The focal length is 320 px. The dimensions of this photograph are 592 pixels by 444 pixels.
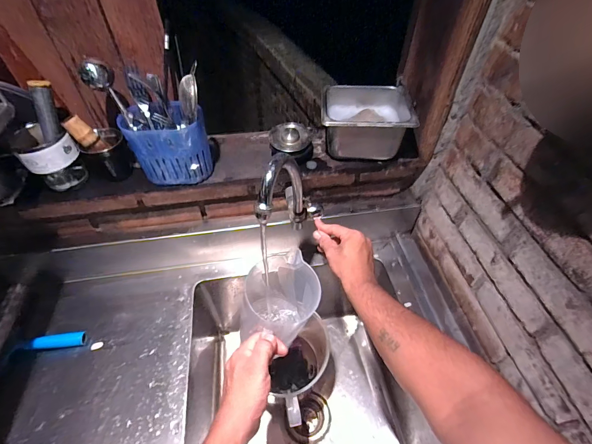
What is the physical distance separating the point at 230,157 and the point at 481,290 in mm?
546

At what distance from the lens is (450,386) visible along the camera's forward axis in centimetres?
32.2

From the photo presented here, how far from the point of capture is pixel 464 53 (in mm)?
503

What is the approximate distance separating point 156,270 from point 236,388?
487mm

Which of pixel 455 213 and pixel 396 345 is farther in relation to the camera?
pixel 455 213

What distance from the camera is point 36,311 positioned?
2.231 ft

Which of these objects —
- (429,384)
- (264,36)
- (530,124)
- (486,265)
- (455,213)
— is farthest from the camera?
(264,36)

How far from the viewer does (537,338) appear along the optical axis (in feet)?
1.513

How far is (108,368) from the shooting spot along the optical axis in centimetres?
61.3

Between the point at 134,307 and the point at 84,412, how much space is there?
0.671 feet

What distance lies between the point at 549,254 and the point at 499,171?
14.5cm

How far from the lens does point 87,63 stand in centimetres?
48.0

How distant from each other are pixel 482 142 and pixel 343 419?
717 mm

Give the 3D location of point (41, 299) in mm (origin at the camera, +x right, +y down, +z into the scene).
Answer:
(-564, 173, 700)

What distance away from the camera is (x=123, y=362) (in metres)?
0.621

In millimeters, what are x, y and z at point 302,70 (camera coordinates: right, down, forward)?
(34, -825, 1713)

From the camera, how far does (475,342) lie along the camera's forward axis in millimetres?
607

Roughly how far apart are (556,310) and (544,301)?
0.020 meters

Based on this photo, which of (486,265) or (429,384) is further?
(486,265)

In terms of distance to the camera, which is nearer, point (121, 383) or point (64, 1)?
point (64, 1)

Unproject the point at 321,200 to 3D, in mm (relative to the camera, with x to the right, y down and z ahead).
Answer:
(57, -49, 714)

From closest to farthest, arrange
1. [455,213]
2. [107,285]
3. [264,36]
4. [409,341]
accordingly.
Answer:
[409,341] → [455,213] → [107,285] → [264,36]

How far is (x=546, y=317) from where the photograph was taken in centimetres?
44.4
